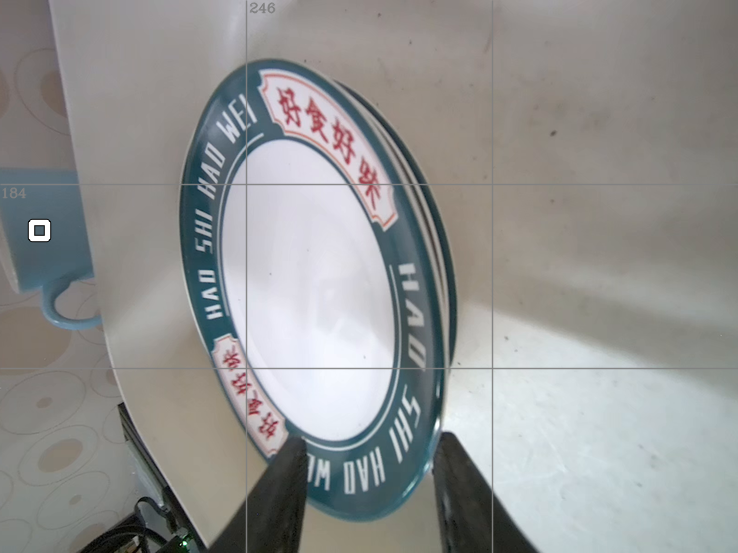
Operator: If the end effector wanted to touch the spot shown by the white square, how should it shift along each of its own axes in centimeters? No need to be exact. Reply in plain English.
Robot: 22 cm left, 2 cm up and 14 cm forward in the gripper frame.
